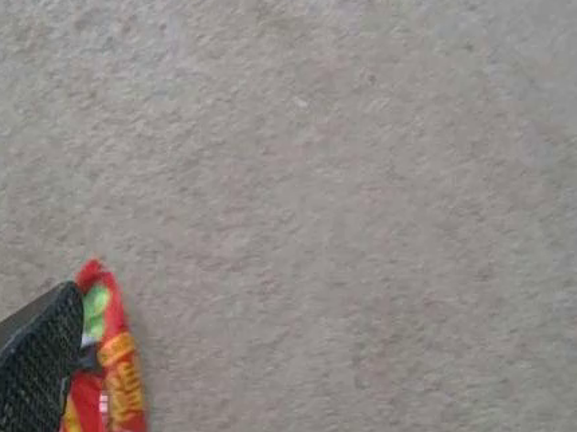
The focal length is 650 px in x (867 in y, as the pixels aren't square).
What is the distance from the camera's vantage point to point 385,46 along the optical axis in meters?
0.379

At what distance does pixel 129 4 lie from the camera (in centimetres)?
31.6

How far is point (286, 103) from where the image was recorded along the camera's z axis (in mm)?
327

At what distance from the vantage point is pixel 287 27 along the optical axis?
13.94 inches

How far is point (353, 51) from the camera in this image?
366 millimetres

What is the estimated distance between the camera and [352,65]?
0.360 metres

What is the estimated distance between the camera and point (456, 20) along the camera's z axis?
42.2 centimetres
